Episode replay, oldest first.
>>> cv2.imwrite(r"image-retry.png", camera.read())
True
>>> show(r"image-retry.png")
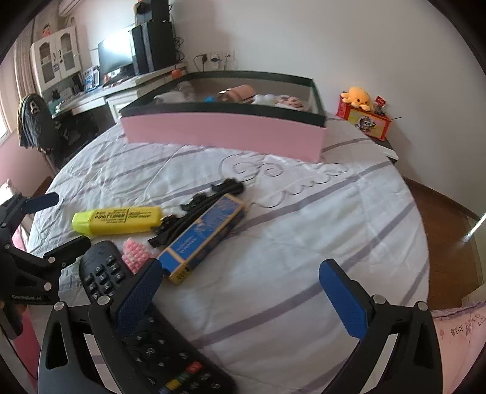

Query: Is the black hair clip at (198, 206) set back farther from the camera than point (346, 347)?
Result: yes
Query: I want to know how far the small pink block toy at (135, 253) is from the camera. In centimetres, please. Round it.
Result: 12 centimeters or so.
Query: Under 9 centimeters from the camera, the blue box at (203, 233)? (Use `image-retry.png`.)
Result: no
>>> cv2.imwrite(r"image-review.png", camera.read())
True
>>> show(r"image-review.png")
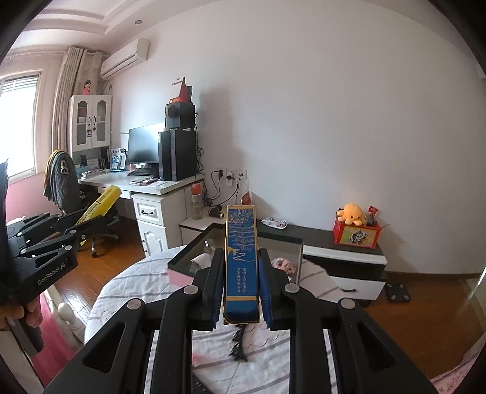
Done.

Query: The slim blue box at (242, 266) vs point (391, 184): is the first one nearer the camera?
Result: yes
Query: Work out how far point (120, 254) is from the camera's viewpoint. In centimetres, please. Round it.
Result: I'd say 155 centimeters.
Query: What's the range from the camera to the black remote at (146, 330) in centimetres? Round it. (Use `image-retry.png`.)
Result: 8 centimeters from the camera.
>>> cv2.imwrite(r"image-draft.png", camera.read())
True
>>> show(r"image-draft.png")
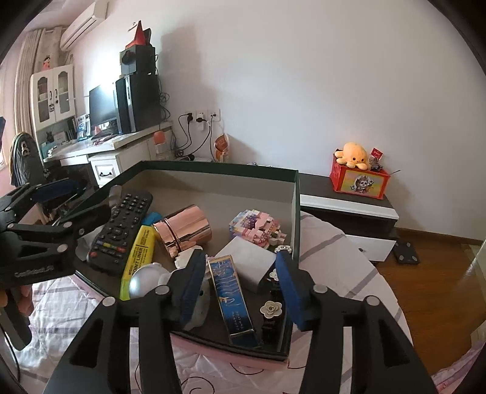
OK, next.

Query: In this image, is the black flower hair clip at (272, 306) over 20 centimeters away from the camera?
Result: no
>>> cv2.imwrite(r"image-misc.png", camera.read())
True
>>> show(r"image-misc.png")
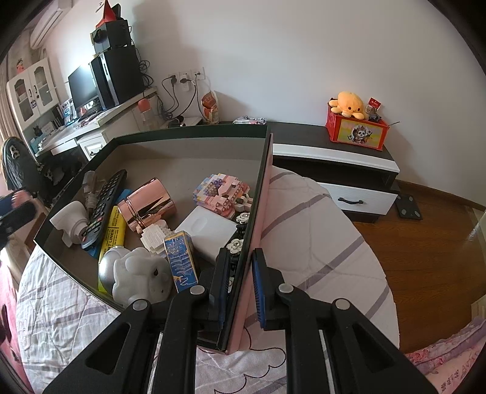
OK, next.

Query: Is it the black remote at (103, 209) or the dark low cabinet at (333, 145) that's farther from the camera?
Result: The dark low cabinet, I'd say.
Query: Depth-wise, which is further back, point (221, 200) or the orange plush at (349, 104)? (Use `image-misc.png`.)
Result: It's the orange plush at (349, 104).
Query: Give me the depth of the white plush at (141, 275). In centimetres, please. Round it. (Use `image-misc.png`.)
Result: It's about 11 centimeters away.
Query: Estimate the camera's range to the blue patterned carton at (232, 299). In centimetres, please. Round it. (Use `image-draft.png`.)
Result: 13 centimeters, roughly.
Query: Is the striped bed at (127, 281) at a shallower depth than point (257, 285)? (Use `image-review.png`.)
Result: no
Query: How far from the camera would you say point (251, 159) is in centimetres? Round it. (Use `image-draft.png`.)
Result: Around 120 centimeters.
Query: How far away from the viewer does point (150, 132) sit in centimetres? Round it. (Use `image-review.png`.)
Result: It's about 146 centimeters away.
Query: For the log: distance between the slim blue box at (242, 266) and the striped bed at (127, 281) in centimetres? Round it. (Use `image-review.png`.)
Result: It comes to 41 centimeters.
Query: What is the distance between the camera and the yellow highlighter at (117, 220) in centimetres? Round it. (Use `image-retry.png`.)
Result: Looks like 14 centimeters.
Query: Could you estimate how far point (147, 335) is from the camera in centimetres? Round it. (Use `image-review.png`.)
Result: Around 5 centimeters.
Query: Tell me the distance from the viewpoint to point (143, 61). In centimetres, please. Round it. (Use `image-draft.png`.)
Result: Roughly 78 centimeters.
